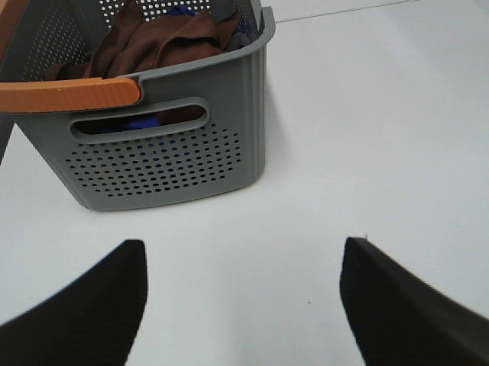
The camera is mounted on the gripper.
Would a gripper entering from the right border of the photo reach the towel seen at (148,42) sooner than one entering from the left border? -> no
Which side of the orange handle do I nudge, right or left, so it ends up farther from the middle of the image? -> right
